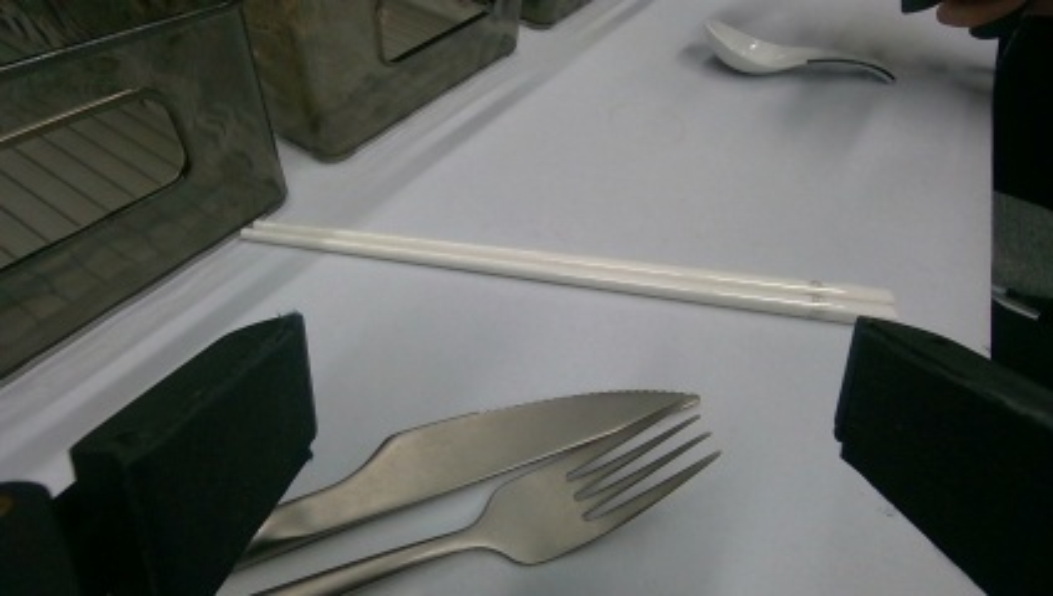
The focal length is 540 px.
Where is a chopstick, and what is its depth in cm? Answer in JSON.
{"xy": [820, 301], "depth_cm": 21.2}
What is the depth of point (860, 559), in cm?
15.0
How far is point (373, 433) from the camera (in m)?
0.158
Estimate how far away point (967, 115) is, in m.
0.326
